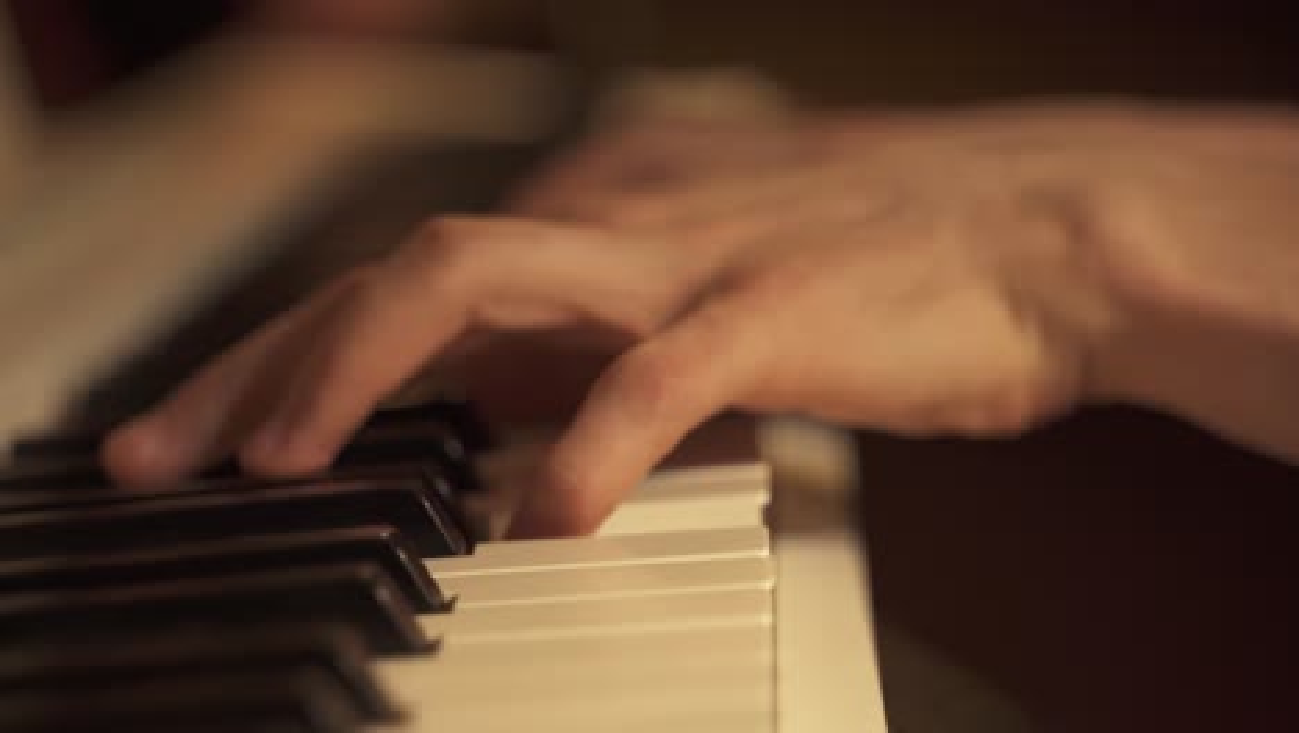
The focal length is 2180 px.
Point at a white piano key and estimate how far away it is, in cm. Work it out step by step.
Pixel: (584, 653)
Opposite edges: (378, 667), (773, 642)
Apparent size = sqrt((773 - 378)**2 + (667 - 642)**2) = 396 px
True size ~ 5.0 cm
Depth = focal length * true size / apparent size = 2180 * 5.0 / 396 = 27.5 cm
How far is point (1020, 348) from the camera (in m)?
0.356
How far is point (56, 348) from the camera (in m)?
0.369
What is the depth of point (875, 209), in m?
0.376
